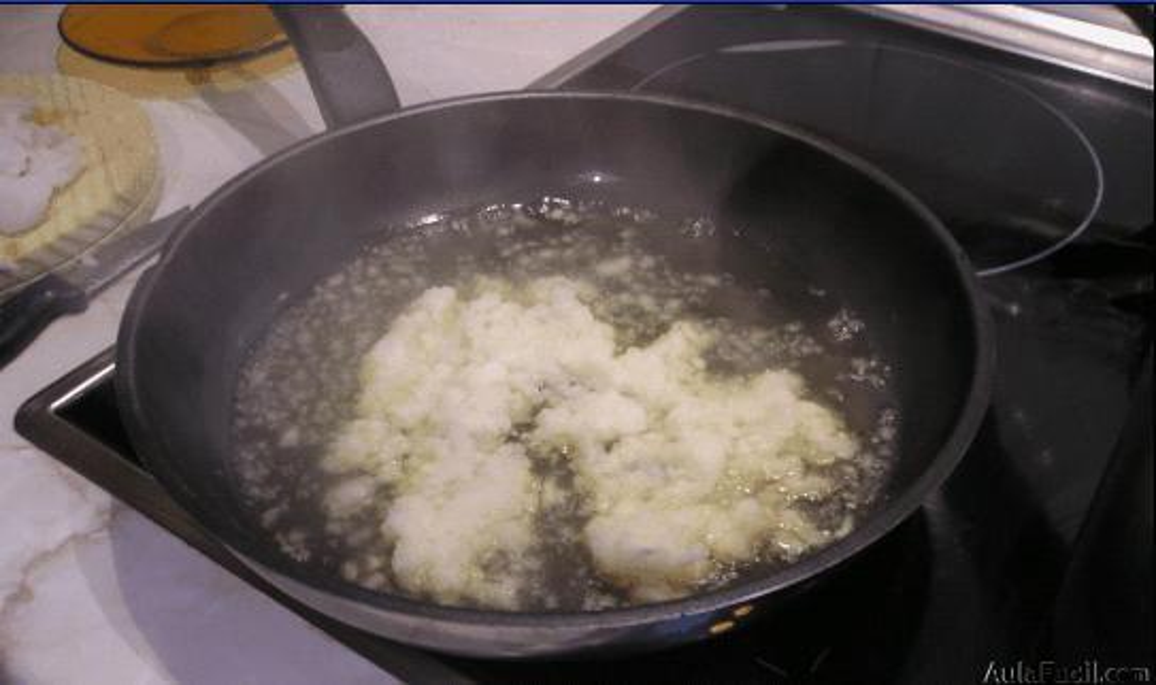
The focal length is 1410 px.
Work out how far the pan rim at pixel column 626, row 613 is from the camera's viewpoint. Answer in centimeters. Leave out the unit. 37.3
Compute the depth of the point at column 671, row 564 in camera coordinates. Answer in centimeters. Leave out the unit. 43.0
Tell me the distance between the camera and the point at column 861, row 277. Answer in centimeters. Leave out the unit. 53.5
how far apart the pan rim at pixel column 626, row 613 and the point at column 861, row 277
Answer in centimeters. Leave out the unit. 21.1
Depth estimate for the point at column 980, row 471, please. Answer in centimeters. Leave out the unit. 48.1
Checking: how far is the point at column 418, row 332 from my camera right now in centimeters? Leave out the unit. 51.4
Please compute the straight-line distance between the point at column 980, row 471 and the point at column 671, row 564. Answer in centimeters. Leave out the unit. 12.2
